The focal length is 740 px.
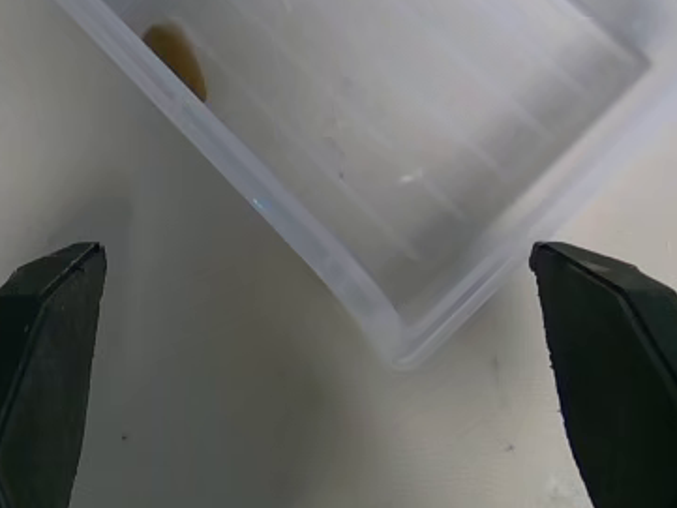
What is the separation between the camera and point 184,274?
15.6 centimetres

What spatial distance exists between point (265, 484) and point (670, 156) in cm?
11.0

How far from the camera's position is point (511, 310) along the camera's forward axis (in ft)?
0.515

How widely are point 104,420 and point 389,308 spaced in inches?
2.48

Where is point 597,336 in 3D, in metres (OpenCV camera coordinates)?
(0.035, 0.011, 0.107)

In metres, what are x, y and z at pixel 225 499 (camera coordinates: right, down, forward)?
(-0.022, 0.048, 0.146)

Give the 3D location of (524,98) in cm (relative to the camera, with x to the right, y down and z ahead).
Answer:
(4.1, -3.5, 16.7)

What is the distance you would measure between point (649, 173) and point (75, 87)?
12.9 cm

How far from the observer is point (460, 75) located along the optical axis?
168 millimetres

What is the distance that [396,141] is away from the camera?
163 mm

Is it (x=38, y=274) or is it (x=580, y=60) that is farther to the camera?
(x=580, y=60)

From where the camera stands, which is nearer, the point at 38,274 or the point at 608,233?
the point at 38,274

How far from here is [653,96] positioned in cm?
16.9

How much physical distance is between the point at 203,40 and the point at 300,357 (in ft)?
0.249

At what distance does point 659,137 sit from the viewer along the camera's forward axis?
0.548 ft

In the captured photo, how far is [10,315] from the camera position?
9.4 cm

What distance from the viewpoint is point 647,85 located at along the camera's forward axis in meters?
0.169

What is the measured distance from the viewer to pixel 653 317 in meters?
0.098

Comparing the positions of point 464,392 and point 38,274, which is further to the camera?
point 464,392

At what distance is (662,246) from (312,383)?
0.079 m

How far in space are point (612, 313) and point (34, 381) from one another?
2.98 inches
